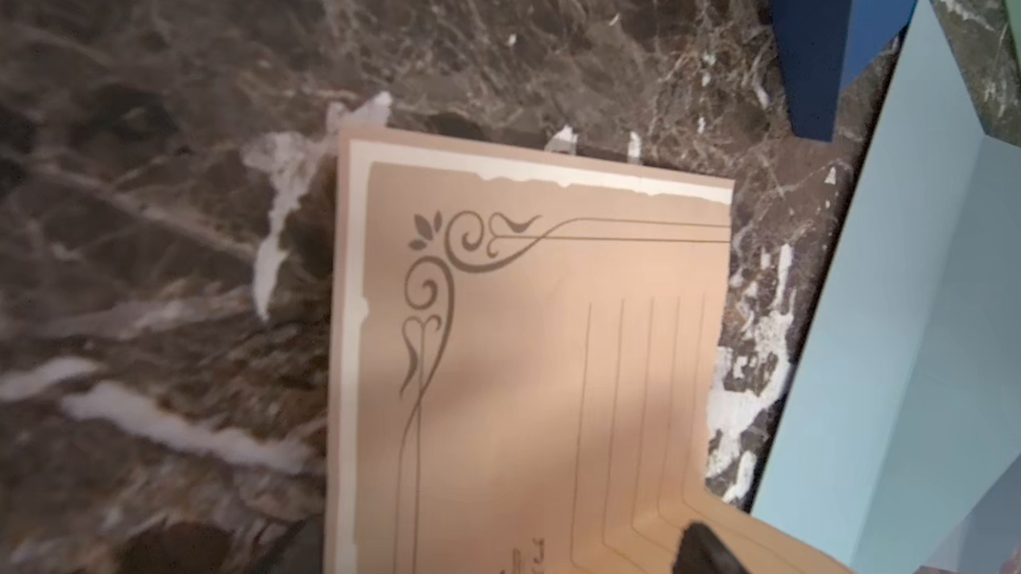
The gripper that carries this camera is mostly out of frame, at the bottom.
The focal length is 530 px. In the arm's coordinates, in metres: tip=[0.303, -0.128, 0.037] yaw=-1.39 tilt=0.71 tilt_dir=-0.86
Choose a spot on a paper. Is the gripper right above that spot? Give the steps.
Paper: pixel (531, 273)
Where the gripper would land: (447, 500)
Offset right in the image ≈ 0.023 m
Offset up in the image ≈ 0.043 m
Image right, in the arm's axes = (cos(yaw), sin(yaw)) = (cos(-1.39), sin(-1.39)) = (0.180, -0.984)
Image up, in the arm's axes = (-sin(yaw), cos(yaw)) = (0.984, 0.180)
Move = offset right * image right + offset up * image up = 0.023 * (0.180, -0.984) + 0.043 * (0.984, 0.180) = (0.046, -0.015) m
New position = tip + move = (0.303, -0.128) + (0.046, -0.015) = (0.349, -0.143) m
Distance to move = sqrt(0.046^2 + (-0.015)^2) = 0.048 m
Lined up (within 0.02 m)? 0.048 >= 0.02, so no
